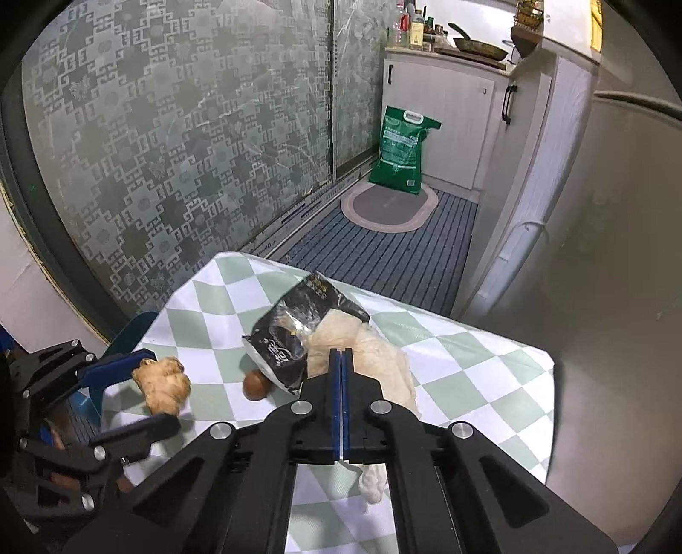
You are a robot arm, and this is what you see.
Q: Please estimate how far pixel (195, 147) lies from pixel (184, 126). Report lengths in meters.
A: roughly 0.062 meters
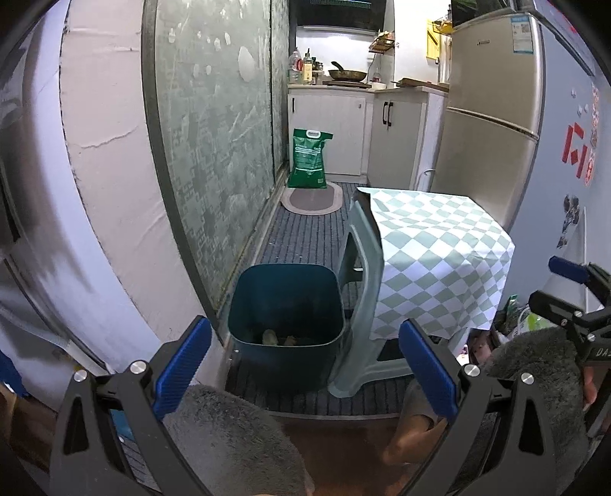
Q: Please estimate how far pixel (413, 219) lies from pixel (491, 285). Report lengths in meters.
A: roughly 0.218 meters
